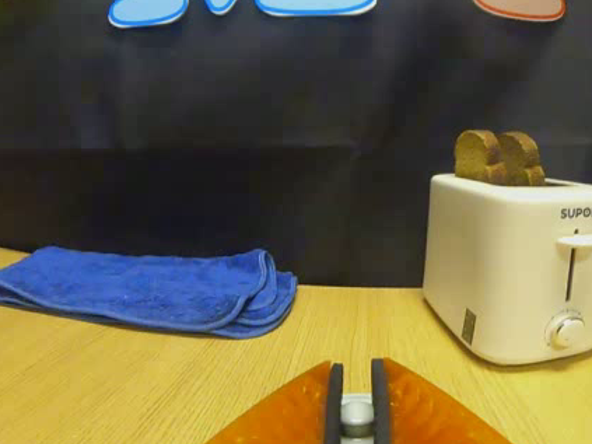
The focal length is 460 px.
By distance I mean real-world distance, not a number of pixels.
Estimate the distance that separates the point at x=158, y=290 and the point at x=412, y=243. Roughly is fine. Answer in a sentence.
The distance is about 12 inches.
Please estimate how far the point at x=487, y=217 lies from the point at x=386, y=371. Roughly is fine. Tell me briefly.
Approximately 9 inches.
From where the camera stands, is the point at x=575, y=241 or the point at x=235, y=63 closer? Answer in a sentence.
The point at x=575, y=241 is the nearer one.
What distance is the point at x=158, y=290 from the camera at? Roughly is fine. Answer in a sentence.
I'd say 18 inches.
Quick check: how far is the point at x=448, y=105 from the point at x=235, y=63? Roughly is fine. Tell me briefly.
Looks like 11 inches.
Hey, which is nearer the camera, the point at x=448, y=105 or the point at x=487, y=217? Answer in a sentence.
The point at x=487, y=217 is closest.
How much distance separates the camera from the point at x=386, y=371? Roughly is fine. Tell me briefly.
5 inches, roughly.
